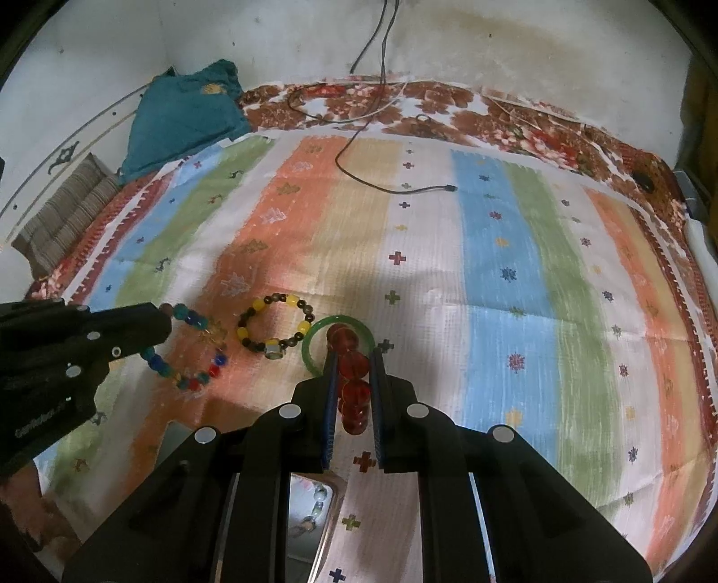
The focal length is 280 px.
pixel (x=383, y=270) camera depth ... 12.5 in
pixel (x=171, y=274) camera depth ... 12.8 in
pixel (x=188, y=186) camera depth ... 18.5 in
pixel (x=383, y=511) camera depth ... 6.9 in
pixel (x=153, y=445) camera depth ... 7.6 in
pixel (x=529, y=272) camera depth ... 12.1 in
